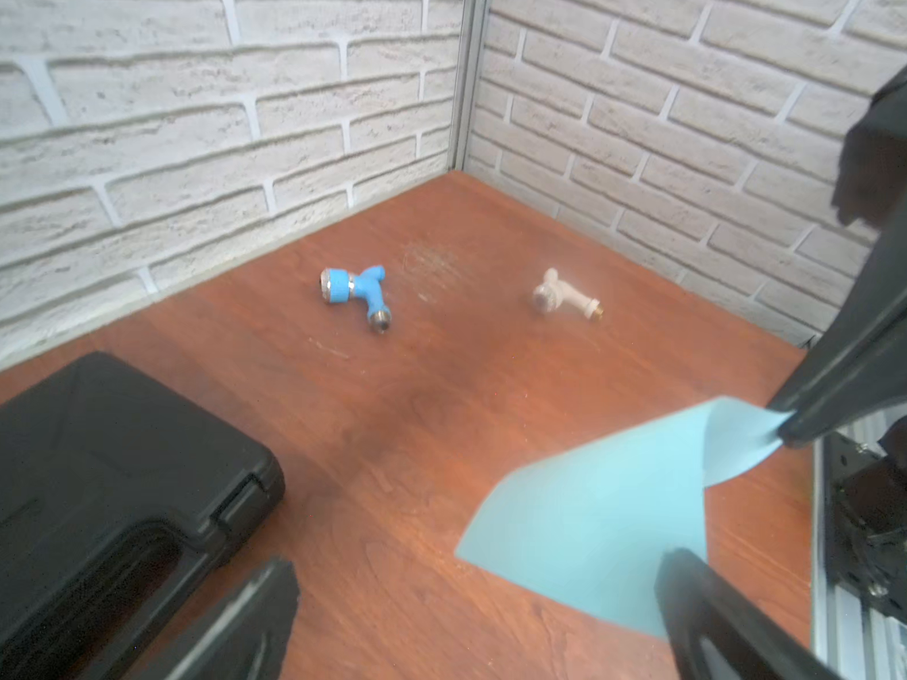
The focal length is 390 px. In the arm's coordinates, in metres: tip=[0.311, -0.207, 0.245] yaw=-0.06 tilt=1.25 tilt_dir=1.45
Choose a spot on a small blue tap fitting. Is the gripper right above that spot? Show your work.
Small blue tap fitting: at (342, 285)
Where the gripper would land: (417, 679)
Gap right in the picture: about -0.130 m
Gap up in the picture: about 0.340 m
Picture right, in the arm's axes = (cos(yaw), sin(yaw)) = (cos(-0.06), sin(-0.06)) = (0.998, -0.060)
Picture up, in the arm's axes = (-sin(yaw), cos(yaw)) = (0.060, 0.998)
Move = gap right * picture right + gap up * picture up = -0.130 * (0.998, -0.060) + 0.340 * (0.060, 0.998) = (-0.109, 0.347) m
New position = tip + move = (0.311, -0.207) + (-0.109, 0.347) = (0.202, 0.140) m
Distance to move = sqrt((-0.109)^2 + 0.347^2) = 0.364 m
Lined up (within 0.02 m)? 0.364 >= 0.02, so no
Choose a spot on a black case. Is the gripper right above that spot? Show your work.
Black case: at (105, 491)
Where the gripper would land: (417, 679)
Gap right in the picture: about -0.206 m
Gap up in the picture: about 0.076 m
Picture right, in the arm's axes = (cos(yaw), sin(yaw)) = (cos(-0.06), sin(-0.06)) = (0.998, -0.060)
Picture up, in the arm's axes = (-sin(yaw), cos(yaw)) = (0.060, 0.998)
Move = gap right * picture right + gap up * picture up = -0.206 * (0.998, -0.060) + 0.076 * (0.060, 0.998) = (-0.201, 0.088) m
New position = tip + move = (0.311, -0.207) + (-0.201, 0.088) = (0.110, -0.119) m
Distance to move = sqrt((-0.201)^2 + 0.088^2) = 0.219 m
Lined up (within 0.02 m)? 0.219 >= 0.02, so no
